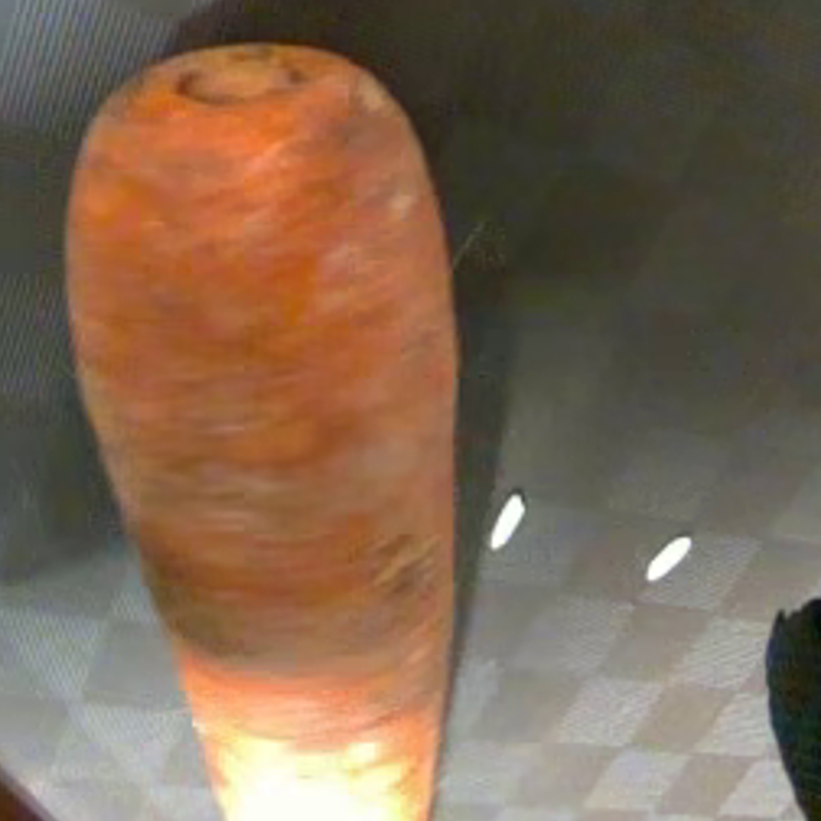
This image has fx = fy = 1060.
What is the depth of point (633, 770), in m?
0.150
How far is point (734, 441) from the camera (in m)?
0.122
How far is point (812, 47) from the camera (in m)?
0.099
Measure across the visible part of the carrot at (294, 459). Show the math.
Actual size ≈ 3.0 cm
Edge pixels: (109, 471), (450, 449)
Apparent size = √((450 - 109)² + (471 - 449)²) = 342 px
